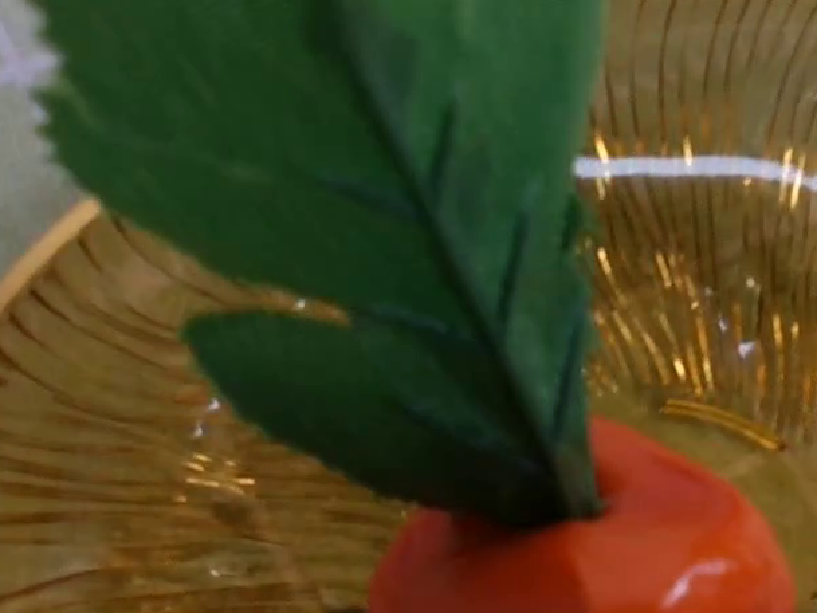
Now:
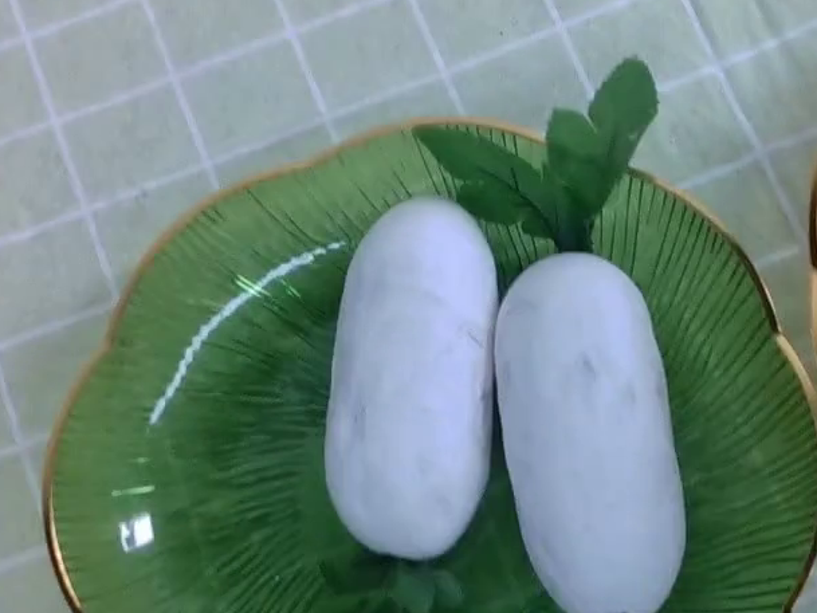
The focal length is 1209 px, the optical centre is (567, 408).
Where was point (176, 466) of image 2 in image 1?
out of view
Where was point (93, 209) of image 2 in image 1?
out of view
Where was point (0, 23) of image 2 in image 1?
out of view
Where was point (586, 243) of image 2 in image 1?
out of view
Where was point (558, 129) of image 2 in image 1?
out of view
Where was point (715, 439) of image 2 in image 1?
out of view
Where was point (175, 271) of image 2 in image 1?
out of view
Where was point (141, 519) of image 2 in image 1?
out of view
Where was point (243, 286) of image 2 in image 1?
out of view
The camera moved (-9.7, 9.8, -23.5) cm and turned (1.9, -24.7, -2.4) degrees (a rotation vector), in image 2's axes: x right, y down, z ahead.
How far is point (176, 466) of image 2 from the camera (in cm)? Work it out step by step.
In image 1: out of view, so can't triangulate
Depth by eye ≈ 41.4 cm
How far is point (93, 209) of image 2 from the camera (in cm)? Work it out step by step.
In image 1: out of view, so can't triangulate
Depth by eye ≈ 45.8 cm
